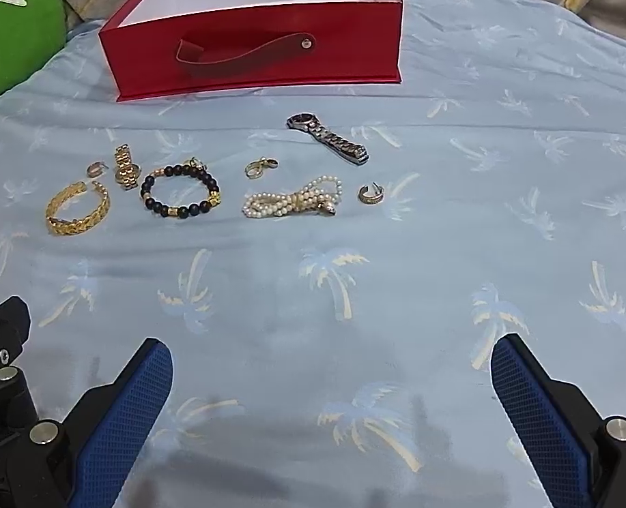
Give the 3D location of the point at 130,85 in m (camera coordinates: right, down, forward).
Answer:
(-0.211, -0.189, 0.426)

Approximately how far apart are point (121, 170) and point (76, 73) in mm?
306

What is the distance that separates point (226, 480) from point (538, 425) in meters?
0.149

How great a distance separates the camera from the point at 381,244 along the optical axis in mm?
270

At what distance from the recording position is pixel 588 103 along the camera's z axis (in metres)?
0.402

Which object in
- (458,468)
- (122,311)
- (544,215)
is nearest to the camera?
(458,468)

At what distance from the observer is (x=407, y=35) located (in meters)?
0.502

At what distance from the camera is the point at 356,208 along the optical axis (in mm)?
293

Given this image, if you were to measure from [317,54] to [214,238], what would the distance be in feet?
0.775

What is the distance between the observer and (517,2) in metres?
0.519

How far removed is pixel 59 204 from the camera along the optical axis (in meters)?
0.313

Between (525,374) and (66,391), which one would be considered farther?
(66,391)

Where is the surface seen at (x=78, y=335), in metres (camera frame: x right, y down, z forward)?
(-0.145, 0.052, 0.231)

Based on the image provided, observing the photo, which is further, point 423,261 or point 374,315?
point 423,261

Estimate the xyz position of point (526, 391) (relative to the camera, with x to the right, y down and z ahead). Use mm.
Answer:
(51, 34, 90)

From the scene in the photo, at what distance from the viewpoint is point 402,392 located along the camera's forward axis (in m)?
0.203

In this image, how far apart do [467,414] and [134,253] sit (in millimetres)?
230

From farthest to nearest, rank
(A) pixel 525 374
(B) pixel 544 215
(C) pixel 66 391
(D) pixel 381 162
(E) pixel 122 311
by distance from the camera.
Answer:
(D) pixel 381 162, (B) pixel 544 215, (E) pixel 122 311, (C) pixel 66 391, (A) pixel 525 374

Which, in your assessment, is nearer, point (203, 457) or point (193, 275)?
point (203, 457)

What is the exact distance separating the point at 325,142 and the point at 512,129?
0.180m

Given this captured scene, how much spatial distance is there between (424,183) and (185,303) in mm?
191

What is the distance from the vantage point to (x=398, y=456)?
0.594 ft

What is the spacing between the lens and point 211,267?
0.263 meters
